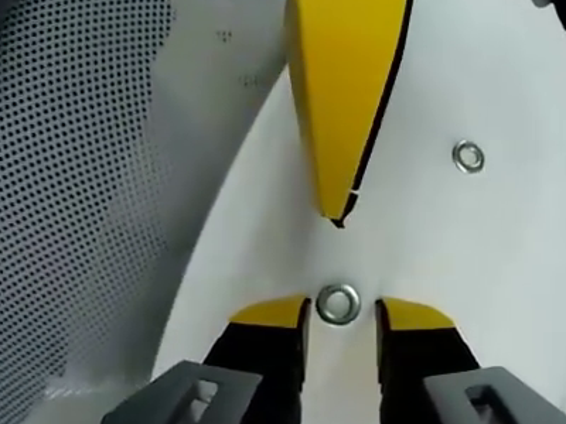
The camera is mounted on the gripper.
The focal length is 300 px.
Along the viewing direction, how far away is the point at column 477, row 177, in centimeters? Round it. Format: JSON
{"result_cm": 13}
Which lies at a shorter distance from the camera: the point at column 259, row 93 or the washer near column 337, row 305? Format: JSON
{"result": "washer near column 337, row 305"}
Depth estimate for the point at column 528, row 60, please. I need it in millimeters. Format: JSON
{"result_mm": 141}
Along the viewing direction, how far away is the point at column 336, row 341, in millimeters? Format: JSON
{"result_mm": 120}
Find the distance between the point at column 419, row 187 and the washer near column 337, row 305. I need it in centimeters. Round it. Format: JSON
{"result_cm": 7}
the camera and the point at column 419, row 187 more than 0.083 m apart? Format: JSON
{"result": true}
